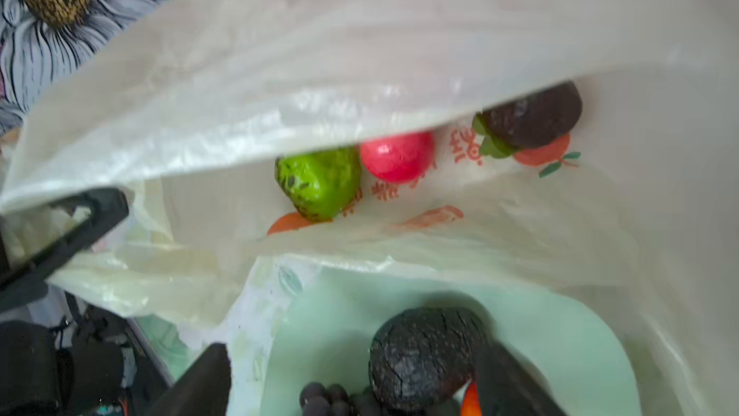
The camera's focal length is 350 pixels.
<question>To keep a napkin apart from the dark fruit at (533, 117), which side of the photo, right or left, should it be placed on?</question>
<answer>left</answer>
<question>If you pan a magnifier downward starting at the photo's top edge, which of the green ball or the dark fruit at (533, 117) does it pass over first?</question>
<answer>the dark fruit</answer>
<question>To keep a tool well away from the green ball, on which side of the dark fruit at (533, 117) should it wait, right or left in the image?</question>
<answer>right</answer>
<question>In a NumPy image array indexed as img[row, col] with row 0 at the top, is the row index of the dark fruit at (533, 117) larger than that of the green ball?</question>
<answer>no</answer>
